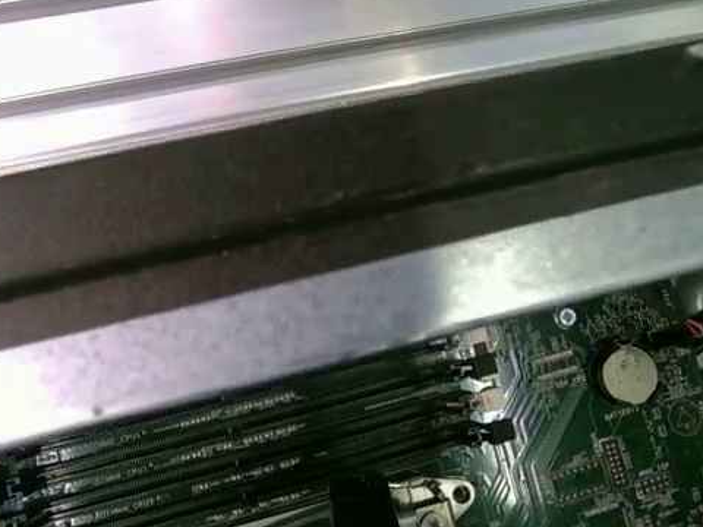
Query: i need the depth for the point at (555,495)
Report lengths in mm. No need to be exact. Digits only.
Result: 193
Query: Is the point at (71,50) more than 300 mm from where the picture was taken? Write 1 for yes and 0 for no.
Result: 0
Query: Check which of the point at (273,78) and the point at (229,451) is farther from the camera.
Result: point at (273,78)
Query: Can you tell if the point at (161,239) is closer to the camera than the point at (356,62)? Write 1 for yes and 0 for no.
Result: 1
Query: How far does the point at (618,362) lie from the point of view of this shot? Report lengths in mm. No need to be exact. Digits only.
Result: 198
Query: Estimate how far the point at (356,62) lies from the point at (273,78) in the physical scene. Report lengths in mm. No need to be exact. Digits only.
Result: 35
